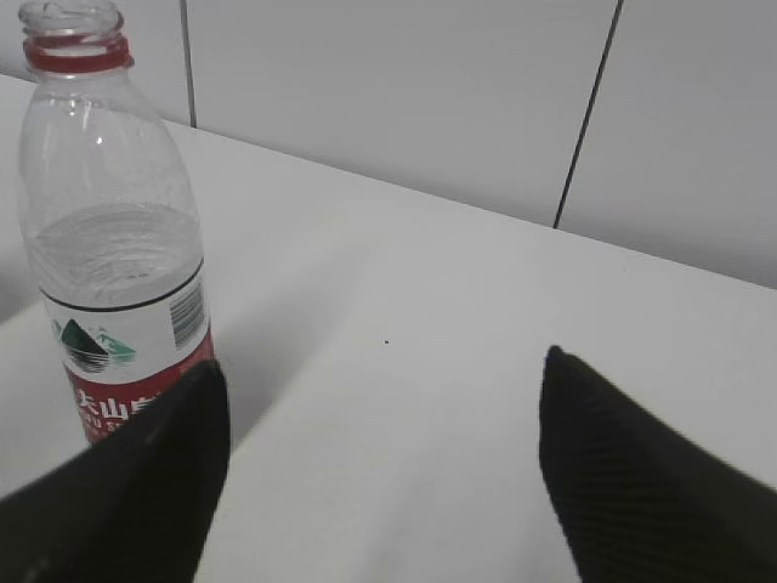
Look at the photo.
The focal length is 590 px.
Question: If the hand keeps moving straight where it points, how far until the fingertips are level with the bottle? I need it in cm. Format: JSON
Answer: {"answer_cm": 10.6}

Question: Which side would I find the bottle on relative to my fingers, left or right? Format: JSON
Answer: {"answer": "left"}

